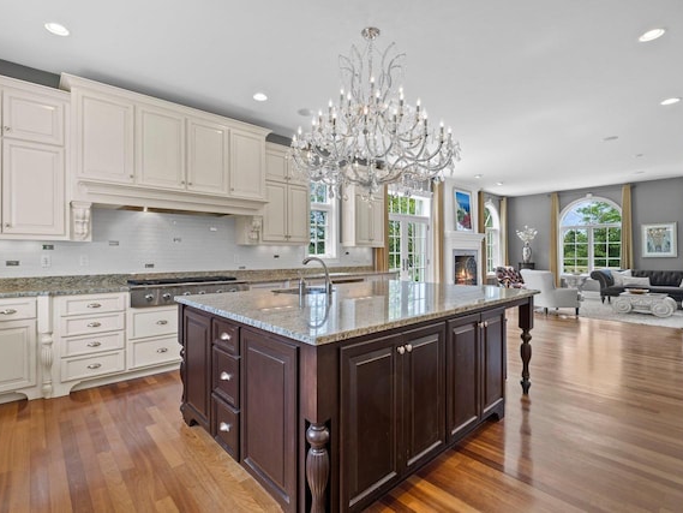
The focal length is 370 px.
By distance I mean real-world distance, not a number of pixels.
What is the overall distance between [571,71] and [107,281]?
198 inches

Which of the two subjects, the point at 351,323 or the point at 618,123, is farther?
the point at 618,123

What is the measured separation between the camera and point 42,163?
122 inches

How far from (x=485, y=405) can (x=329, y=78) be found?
10.3 feet

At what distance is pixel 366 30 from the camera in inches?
109

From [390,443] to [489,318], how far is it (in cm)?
114

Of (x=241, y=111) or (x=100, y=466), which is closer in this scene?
(x=100, y=466)

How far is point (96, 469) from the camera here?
6.70 ft

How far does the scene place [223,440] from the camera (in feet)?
6.91

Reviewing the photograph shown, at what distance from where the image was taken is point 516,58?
3257mm

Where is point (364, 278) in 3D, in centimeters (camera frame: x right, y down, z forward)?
(35, 34, 573)

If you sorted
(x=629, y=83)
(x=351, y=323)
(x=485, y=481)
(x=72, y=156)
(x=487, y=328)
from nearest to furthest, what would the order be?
(x=351, y=323) < (x=485, y=481) < (x=487, y=328) < (x=72, y=156) < (x=629, y=83)

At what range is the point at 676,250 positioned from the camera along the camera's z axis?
879 centimetres

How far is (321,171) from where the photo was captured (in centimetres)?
305

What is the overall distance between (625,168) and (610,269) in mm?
2806

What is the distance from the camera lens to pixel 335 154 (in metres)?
2.86

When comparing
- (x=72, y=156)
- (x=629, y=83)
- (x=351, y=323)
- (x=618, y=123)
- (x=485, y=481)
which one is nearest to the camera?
(x=351, y=323)

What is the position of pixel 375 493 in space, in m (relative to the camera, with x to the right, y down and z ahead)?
(0.16, 1.12, 1.73)

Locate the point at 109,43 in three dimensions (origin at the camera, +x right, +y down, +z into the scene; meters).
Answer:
(-1.87, -1.72, 2.89)

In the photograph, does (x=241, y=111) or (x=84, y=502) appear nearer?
(x=84, y=502)

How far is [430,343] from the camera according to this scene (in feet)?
6.61

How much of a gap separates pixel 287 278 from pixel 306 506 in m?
3.41

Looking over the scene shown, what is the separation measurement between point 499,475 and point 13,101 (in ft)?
14.7
